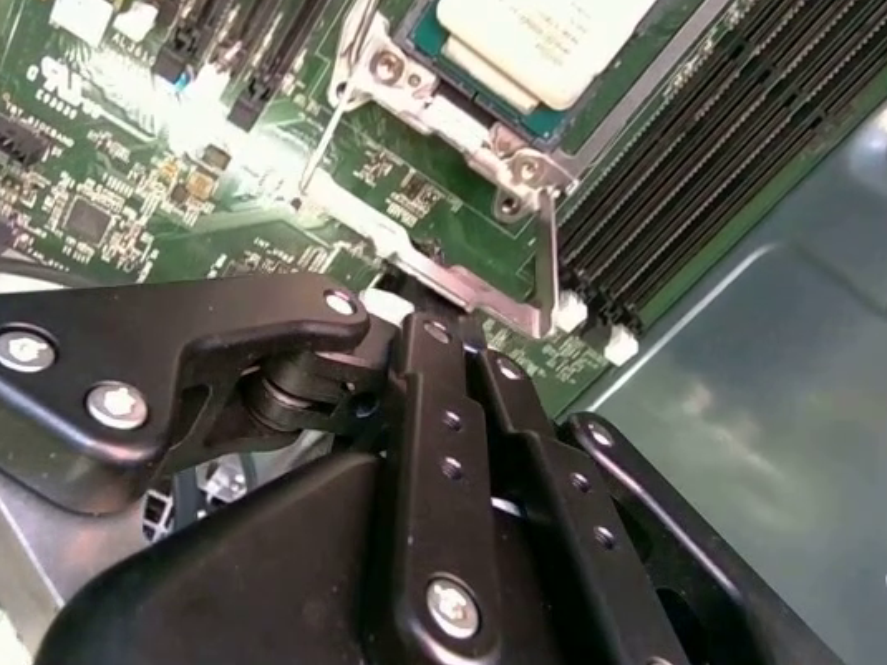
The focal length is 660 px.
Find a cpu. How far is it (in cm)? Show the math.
Pixel: (547, 17)
Edge pixels: (440, 26), (637, 26)
Span in pixels = 637 - 440 = 197 px
Actual span: about 4.8 cm
Distance from the camera = focal length * actual span / span in pixels = 660 * 4.8 / 197 = 16.1 cm
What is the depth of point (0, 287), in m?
0.224
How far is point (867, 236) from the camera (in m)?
0.160
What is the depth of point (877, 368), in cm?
14.1
